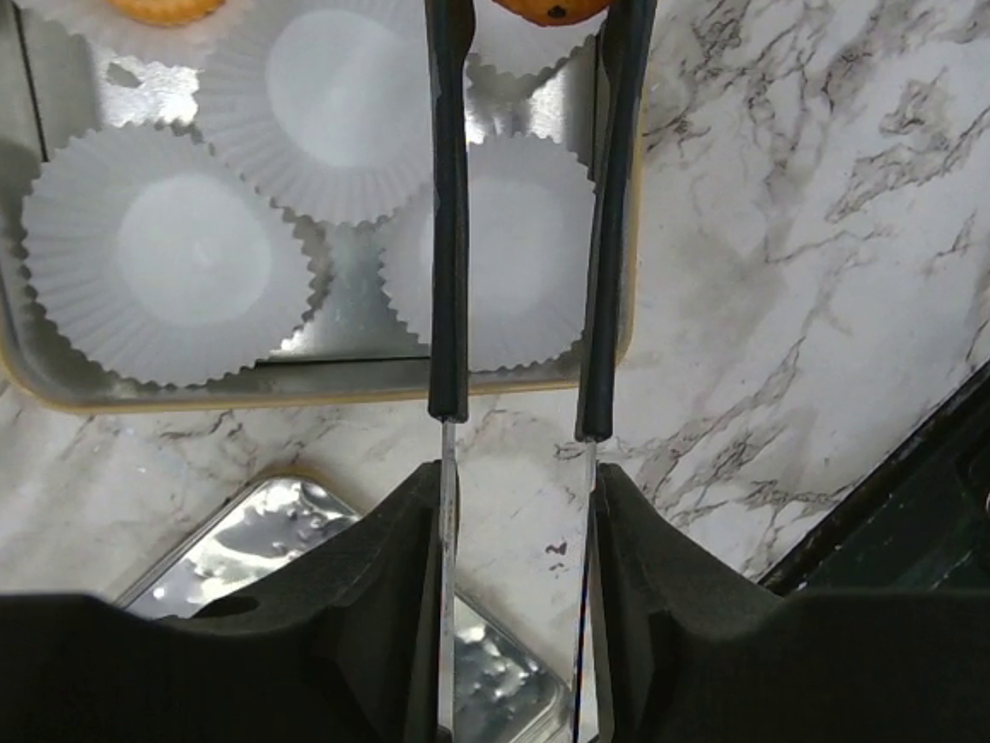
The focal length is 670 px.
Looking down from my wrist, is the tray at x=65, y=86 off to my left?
Yep
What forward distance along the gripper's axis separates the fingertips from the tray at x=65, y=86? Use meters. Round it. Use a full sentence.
Along where the gripper points, the separation between its tips and the tray at x=65, y=86 is 0.13 m.
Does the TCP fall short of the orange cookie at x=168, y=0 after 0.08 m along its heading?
Yep
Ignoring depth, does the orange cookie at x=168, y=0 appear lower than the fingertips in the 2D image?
Nope.
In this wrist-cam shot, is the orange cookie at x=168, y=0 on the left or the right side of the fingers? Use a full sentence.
To grasp the orange cookie at x=168, y=0, the jaws have to slide left.
